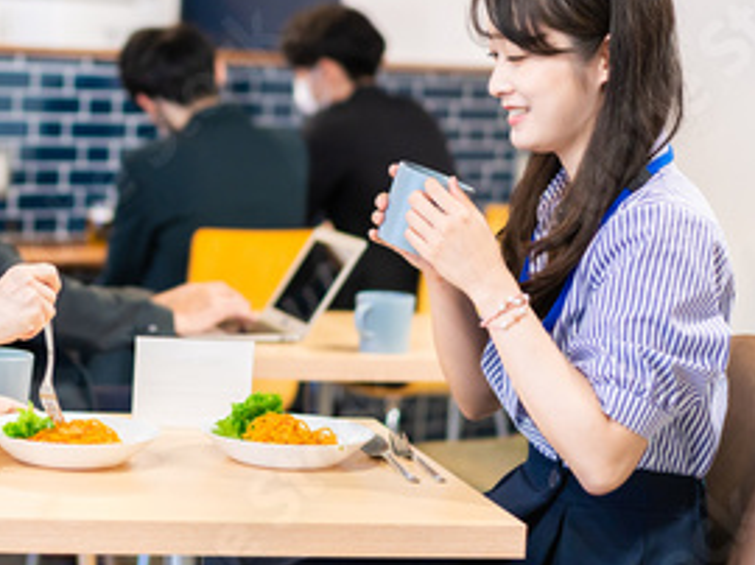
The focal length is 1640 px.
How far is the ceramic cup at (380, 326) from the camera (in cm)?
275.8
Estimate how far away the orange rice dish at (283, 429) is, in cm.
189.1
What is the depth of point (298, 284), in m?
2.828
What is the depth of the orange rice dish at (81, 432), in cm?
185.2
